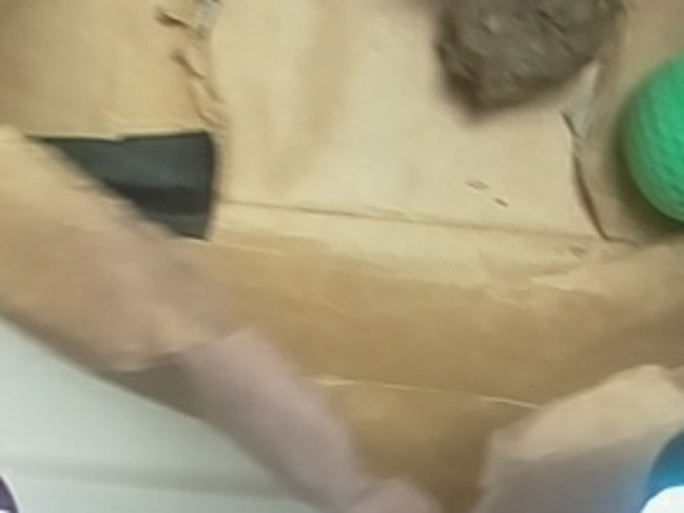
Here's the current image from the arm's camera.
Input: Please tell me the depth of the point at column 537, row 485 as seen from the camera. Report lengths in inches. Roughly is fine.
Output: 4 in
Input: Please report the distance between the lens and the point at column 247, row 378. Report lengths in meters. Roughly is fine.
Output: 0.08 m
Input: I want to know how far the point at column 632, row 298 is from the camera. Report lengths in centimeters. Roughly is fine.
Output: 19 cm
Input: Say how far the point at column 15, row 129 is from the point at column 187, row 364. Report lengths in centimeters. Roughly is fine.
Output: 13 cm
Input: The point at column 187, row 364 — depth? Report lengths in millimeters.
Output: 79 mm
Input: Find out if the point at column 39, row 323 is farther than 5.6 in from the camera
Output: No
